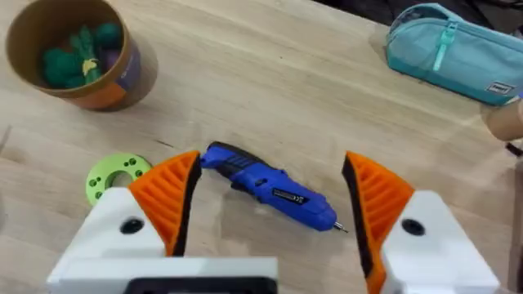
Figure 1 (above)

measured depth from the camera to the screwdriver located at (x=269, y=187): 40cm.
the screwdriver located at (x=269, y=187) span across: 5cm.
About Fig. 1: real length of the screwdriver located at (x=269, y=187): 20cm.
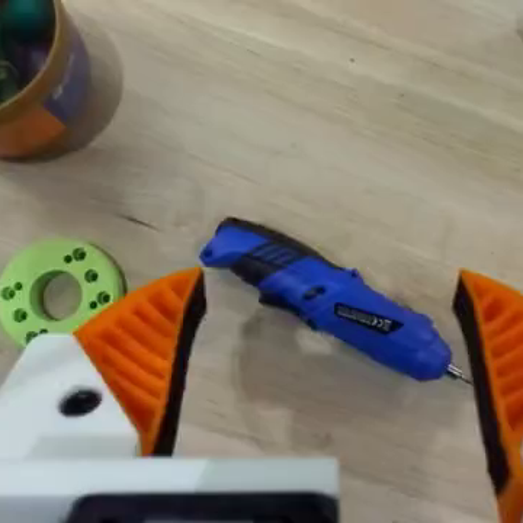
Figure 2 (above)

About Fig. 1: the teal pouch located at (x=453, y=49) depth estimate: 43cm.
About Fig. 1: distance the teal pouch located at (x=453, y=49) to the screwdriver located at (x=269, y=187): 33cm.
